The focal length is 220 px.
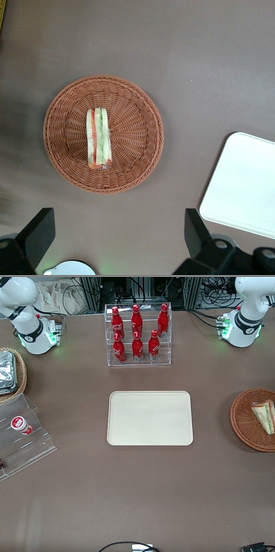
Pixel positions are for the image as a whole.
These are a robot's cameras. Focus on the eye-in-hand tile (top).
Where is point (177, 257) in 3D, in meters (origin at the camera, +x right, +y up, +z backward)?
(0.121, -0.366, -0.666)

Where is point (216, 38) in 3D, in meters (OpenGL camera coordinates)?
(0.192, 0.240, -0.540)

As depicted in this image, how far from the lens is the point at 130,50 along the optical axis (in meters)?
0.551

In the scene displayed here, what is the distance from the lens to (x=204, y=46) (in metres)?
0.544

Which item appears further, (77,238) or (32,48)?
(77,238)

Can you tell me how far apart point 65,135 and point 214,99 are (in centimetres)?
39.8

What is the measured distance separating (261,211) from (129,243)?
1.295ft

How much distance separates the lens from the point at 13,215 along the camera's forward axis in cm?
65.2

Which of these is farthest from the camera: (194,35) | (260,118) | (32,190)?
(32,190)

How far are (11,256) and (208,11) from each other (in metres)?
0.602

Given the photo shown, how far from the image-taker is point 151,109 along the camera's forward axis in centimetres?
52.5

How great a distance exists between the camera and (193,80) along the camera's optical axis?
56.1cm

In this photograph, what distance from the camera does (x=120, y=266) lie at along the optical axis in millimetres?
678

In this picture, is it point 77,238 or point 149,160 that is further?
point 77,238

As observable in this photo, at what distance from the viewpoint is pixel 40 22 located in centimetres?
54.4

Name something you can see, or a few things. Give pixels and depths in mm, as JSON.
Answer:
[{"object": "basket", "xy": [136, 114], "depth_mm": 567}, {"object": "tray", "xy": [264, 189], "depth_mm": 611}, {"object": "sandwich", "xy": [99, 139], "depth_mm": 507}]

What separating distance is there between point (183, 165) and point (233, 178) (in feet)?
0.466

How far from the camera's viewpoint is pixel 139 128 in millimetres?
573
